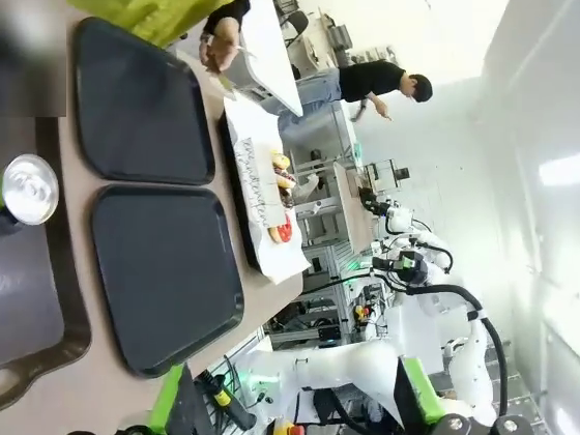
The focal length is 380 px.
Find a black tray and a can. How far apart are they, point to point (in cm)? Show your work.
Black tray: pixel (162, 239), depth ≈ 54.8 cm
Can: pixel (19, 198), depth ≈ 21.2 cm
Offset across the image ≈ 2.3 cm
Depth offset = 54.8 - 21.2 = 33.6 cm
Distance = sqrt(offset across the image^2 + depth offset^2) = sqrt(2.3^2 + 33.6^2) = 33.7 cm
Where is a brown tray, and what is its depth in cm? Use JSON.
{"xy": [24, 327], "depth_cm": 30.1}
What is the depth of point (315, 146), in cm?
365.5
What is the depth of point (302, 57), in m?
3.839
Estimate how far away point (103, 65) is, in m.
0.466
